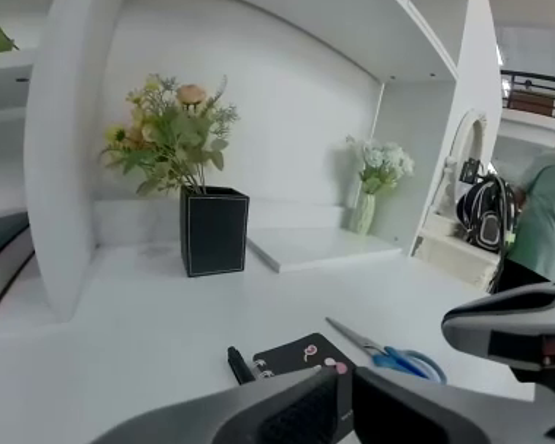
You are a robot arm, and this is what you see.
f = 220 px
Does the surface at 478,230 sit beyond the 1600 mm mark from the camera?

No.

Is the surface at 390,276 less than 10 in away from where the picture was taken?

No.

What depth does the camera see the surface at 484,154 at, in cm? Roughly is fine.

I'd estimate 123 cm.

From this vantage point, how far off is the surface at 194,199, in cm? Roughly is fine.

Looks like 30 cm.

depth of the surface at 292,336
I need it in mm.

Estimated at 220 mm.

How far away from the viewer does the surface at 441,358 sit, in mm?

Around 174 mm.

